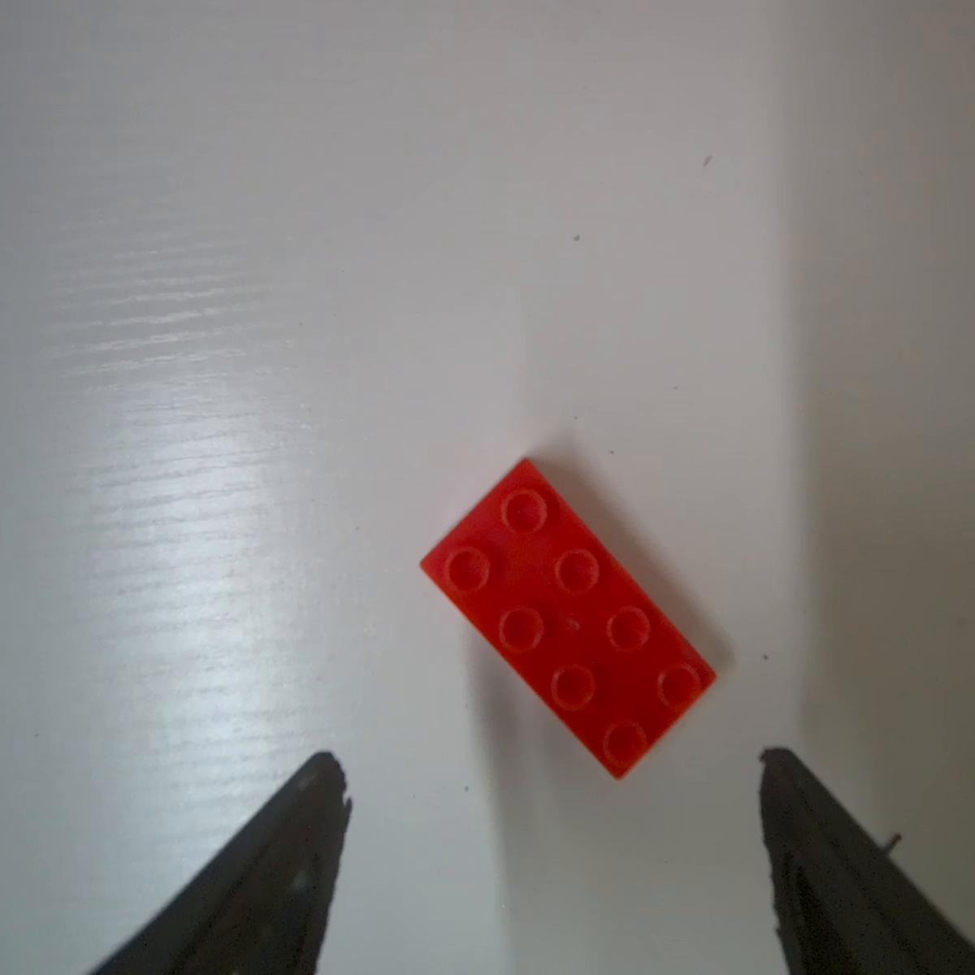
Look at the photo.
will need to grip the red brick at 569,616, how wide is it
[a] 3.1 cm
[b] 2.1 cm
Answer:
a
Length of the red brick at 569,616 (longest side)?
[a] 6.3 cm
[b] 9.8 cm
Answer:
a
Looking at this photo, what's the depth of the red brick at 569,616?
[a] 11.8 cm
[b] 45.2 cm
[c] 23.0 cm
[d] 88.6 cm
Answer:
a
